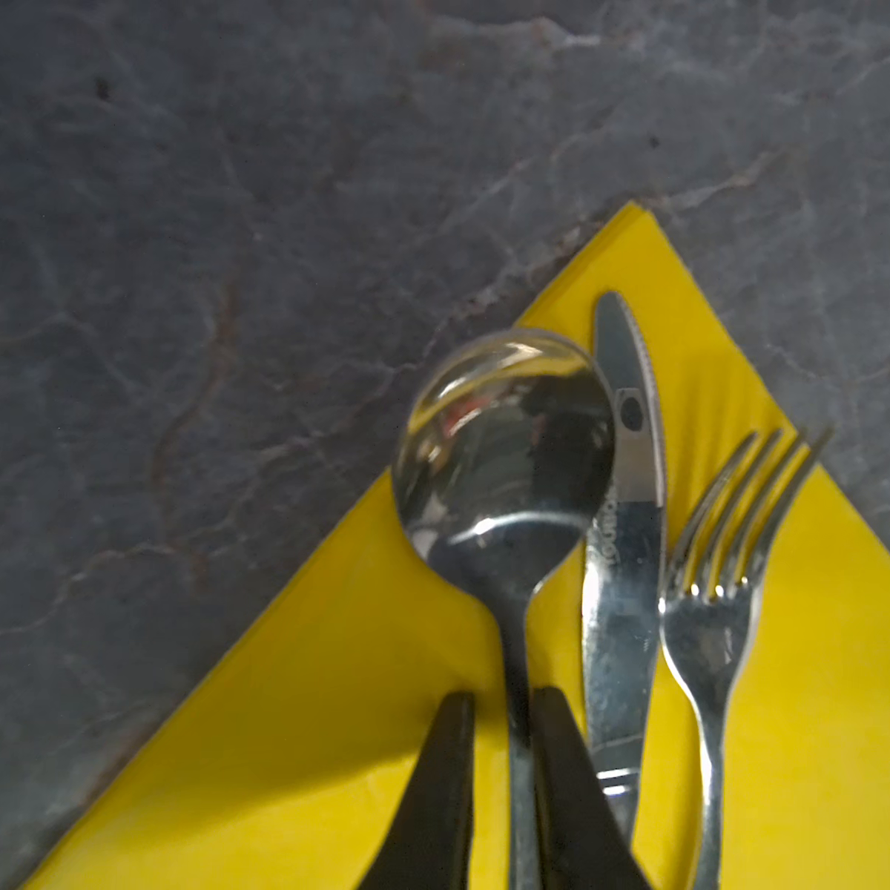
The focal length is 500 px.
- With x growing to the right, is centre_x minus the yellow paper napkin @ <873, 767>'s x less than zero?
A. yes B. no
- A
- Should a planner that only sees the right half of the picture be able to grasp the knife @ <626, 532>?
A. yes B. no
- A
